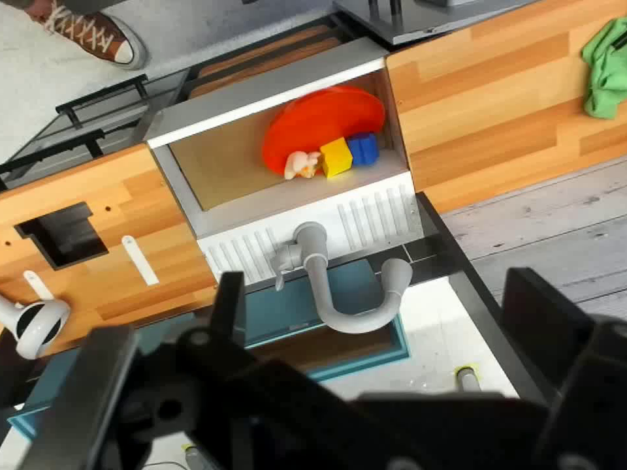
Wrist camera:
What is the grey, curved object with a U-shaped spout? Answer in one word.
Faucet

Measure the point at (447, 265) to the point at (373, 269), straight line. In mm, please. Format: JSON
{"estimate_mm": 108}

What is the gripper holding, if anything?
The gripper isn't holding anything.

quick q: the point at (317, 433) farther from cam than the point at (475, 193)? Format: JSON
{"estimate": false}

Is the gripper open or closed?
The gripper is open.

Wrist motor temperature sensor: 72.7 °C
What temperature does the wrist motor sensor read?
72.7 °C

Calculate the distance from the point at (543, 195) to the faucet near (319, 283). In mm, please. Format: JSON
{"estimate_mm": 358}

How far does the faucet near (319, 283) lie from the point of view of this shot? In mm, please. Format: JSON
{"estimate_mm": 653}

